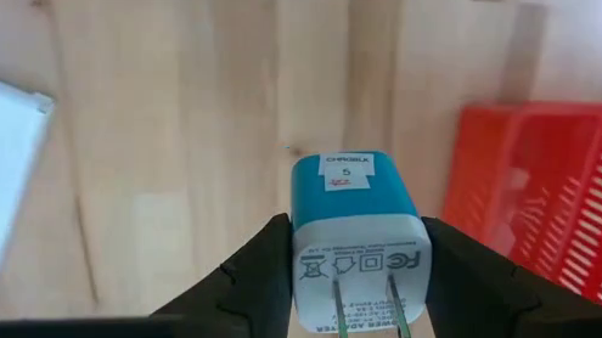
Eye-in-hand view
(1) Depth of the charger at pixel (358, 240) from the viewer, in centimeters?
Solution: 8.8 centimeters
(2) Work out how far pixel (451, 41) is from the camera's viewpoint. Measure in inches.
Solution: 7.4 inches
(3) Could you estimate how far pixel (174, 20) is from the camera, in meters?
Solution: 0.170 meters
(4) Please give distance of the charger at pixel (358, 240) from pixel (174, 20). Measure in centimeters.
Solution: 13.1 centimeters
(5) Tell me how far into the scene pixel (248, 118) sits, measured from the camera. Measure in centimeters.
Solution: 19.0 centimeters
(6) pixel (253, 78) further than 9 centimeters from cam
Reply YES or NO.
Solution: YES
